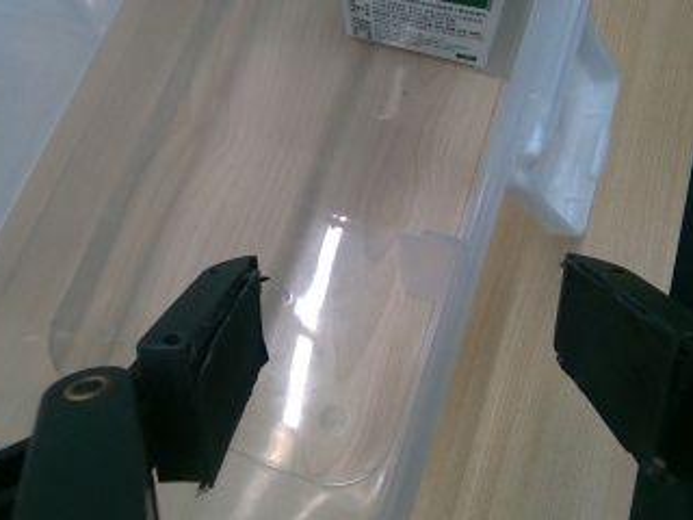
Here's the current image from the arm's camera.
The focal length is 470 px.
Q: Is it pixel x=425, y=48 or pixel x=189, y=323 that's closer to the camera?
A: Pixel x=189, y=323
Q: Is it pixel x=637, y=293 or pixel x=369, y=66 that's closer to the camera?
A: Pixel x=637, y=293
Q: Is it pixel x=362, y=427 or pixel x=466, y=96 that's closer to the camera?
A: Pixel x=362, y=427
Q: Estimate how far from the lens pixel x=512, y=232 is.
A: 8.6 inches
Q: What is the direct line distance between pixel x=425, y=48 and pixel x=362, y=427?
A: 7.5 inches
